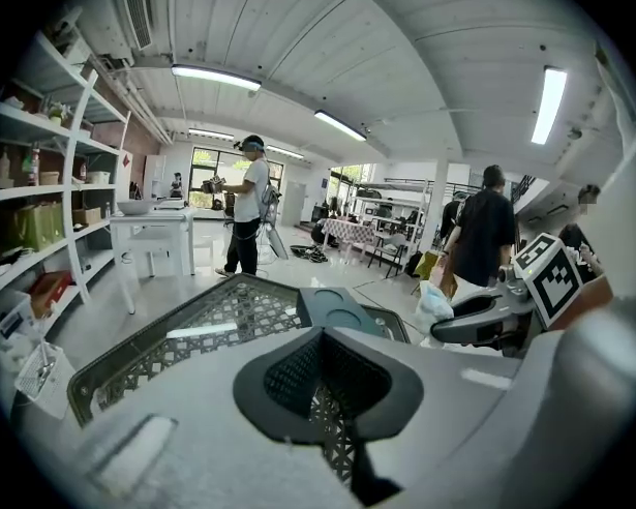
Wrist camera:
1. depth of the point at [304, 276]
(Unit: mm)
Approximately 2177 millimeters.
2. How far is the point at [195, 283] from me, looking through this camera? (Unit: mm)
Approximately 1453 millimeters.
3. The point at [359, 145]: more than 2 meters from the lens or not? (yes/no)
Yes.
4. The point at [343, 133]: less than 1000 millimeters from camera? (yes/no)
No.
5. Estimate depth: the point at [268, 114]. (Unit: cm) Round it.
Approximately 261 centimeters.
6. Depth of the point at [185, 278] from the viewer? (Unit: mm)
Approximately 1466 millimeters.
